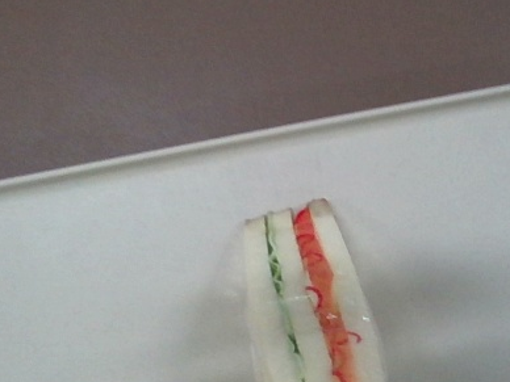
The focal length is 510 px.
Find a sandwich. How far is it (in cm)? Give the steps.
Pixel: (313, 361)
Opposite edges: (254, 373), (383, 357)
Size in the image = sqrt((383 - 254)^2 + (373 - 357)^2) = 130 px
Real size ≈ 5.8 cm
Depth = focal length * real size / size in the image = 510 * 5.8 / 130 = 22.8 cm
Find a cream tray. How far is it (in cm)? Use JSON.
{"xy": [87, 276], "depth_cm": 26.9}
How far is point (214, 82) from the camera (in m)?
0.271
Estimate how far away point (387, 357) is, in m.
0.290
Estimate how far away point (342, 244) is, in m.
0.261
